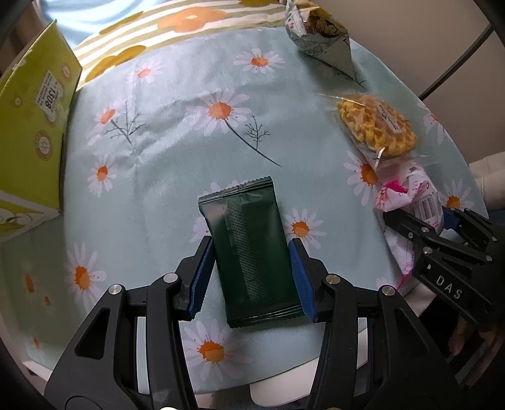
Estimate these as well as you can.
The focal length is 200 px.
the light blue daisy cloth near (x=228, y=108) depth	0.172 m
the dark green snack packet grip opening	0.043 m
